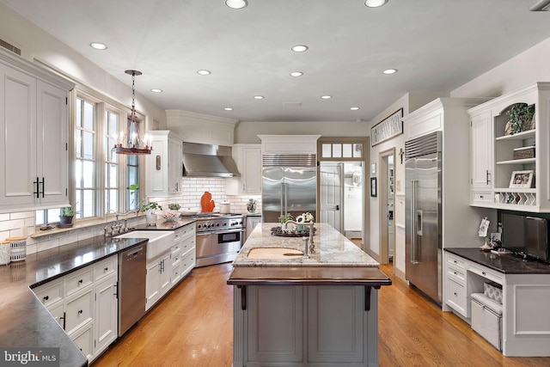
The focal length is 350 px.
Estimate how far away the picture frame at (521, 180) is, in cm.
341.0
